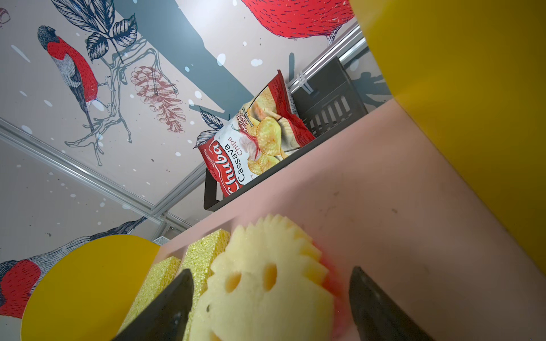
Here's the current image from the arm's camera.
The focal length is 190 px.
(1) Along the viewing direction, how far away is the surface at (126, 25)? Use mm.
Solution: 390 mm
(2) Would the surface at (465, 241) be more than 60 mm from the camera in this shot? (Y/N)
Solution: Y
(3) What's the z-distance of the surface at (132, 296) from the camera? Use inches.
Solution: 13.8 in
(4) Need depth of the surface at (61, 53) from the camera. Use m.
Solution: 0.439 m
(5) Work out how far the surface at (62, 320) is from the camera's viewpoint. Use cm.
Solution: 28.3 cm
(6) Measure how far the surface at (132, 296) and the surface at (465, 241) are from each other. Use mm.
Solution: 475 mm
